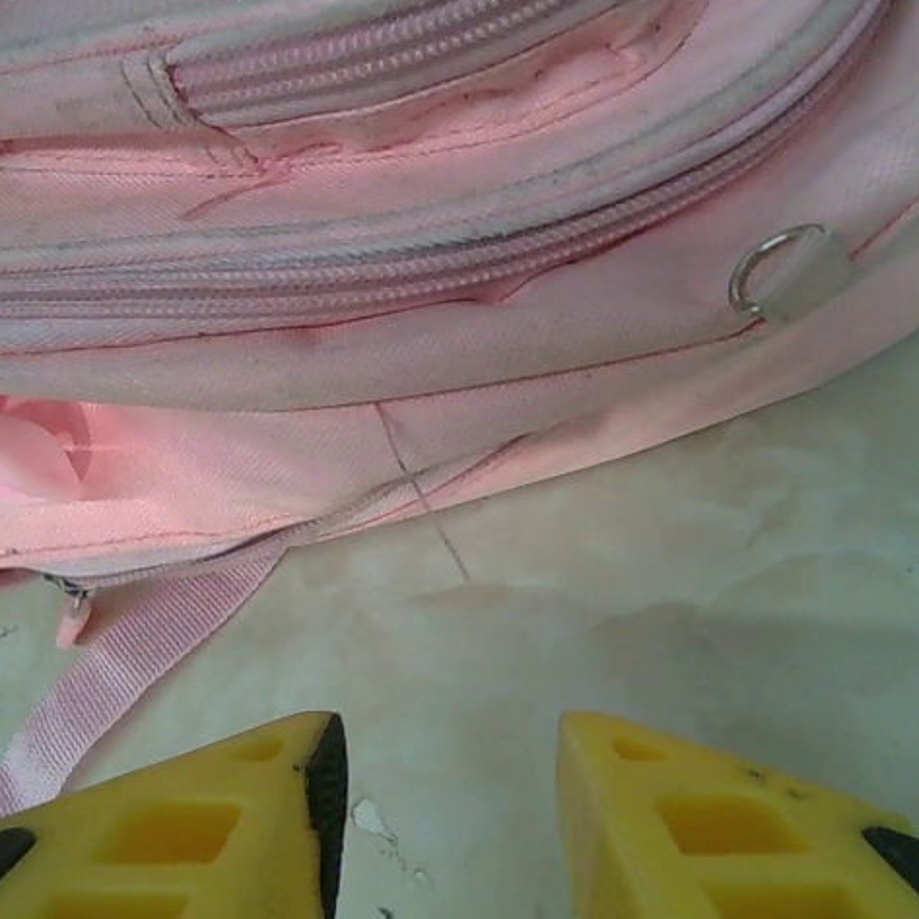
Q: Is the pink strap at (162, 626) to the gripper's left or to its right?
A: Left.
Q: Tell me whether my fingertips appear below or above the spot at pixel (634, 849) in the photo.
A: Above.
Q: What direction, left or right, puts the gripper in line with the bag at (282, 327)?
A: Left.
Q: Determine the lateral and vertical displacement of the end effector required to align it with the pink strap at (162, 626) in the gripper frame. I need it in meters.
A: 0.070 m left / 0.047 m down.
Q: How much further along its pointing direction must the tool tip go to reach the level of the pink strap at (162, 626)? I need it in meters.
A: 0.084 m.
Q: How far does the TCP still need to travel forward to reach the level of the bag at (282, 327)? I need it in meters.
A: 0.045 m.
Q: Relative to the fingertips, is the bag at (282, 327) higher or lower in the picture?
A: Higher.
